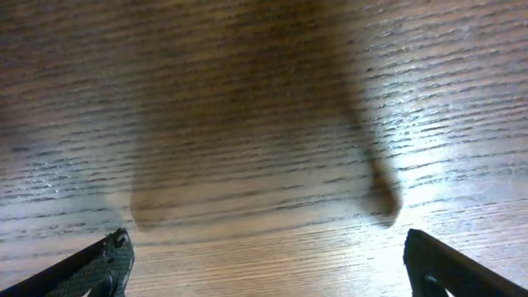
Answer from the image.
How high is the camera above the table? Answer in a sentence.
The camera is at 7.1cm.

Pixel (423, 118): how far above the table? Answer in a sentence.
It's 0.0cm up.

